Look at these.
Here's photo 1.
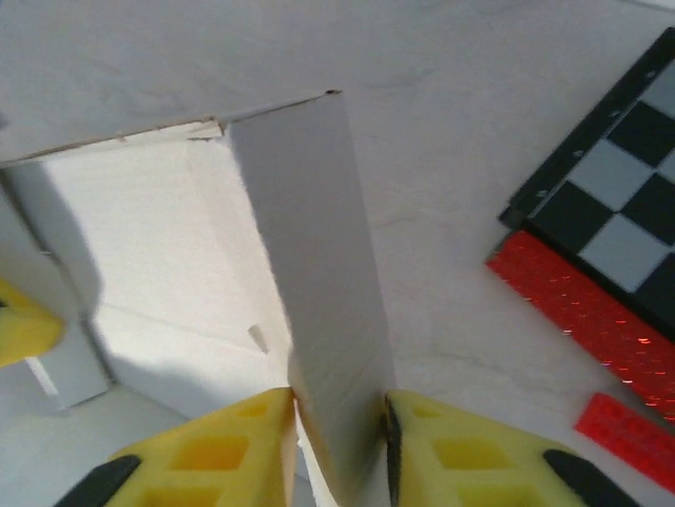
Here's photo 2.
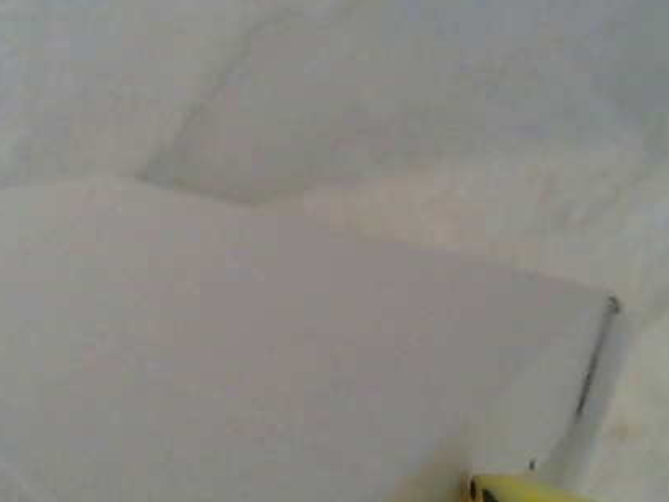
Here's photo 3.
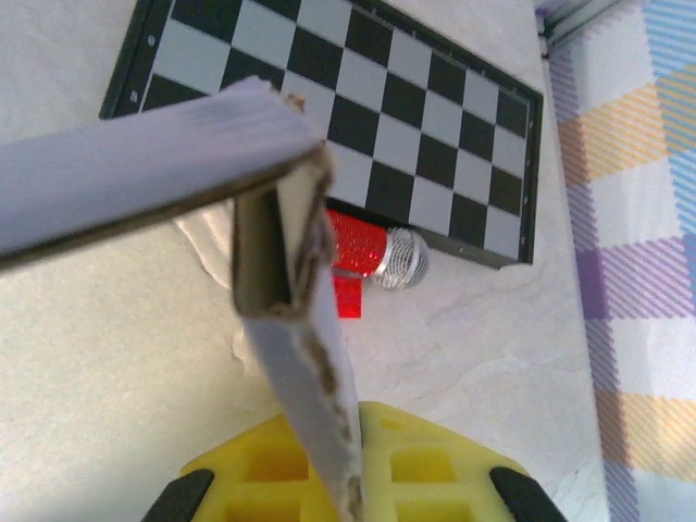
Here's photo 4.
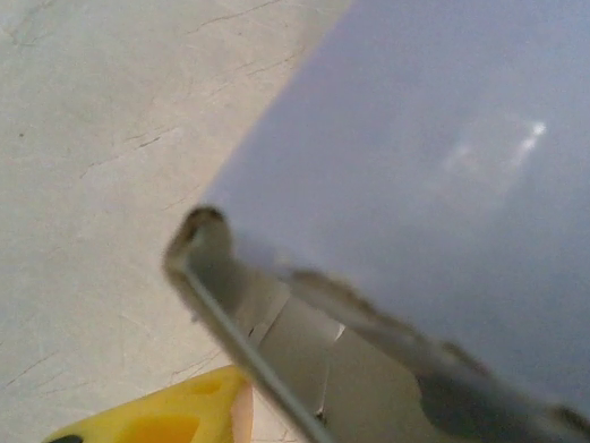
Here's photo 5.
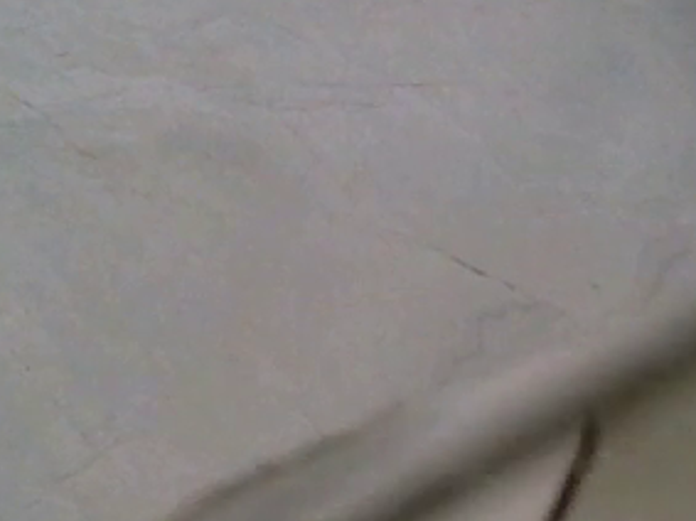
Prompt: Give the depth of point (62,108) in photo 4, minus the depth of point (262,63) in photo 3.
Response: -12 cm

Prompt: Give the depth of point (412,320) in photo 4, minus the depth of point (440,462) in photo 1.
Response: 5 cm

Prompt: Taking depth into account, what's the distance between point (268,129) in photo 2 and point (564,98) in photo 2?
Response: 10 cm

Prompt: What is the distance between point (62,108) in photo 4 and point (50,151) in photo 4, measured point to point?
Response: 2 cm

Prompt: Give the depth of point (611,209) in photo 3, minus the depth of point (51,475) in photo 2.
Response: 44 cm

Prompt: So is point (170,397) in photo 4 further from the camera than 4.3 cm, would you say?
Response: Yes

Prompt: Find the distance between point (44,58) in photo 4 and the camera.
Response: 18 cm

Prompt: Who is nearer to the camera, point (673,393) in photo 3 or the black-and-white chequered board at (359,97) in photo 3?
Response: The black-and-white chequered board at (359,97) in photo 3

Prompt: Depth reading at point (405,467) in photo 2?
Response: 9 cm

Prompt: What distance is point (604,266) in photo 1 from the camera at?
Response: 28 cm

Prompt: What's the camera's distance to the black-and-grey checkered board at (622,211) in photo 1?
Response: 28 cm

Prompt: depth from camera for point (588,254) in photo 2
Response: 20 cm

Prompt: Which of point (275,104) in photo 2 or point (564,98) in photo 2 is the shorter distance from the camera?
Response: Point (564,98) in photo 2

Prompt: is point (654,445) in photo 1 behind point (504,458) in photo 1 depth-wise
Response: Yes

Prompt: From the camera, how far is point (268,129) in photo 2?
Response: 24 cm

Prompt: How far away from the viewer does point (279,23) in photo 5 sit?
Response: 26 cm

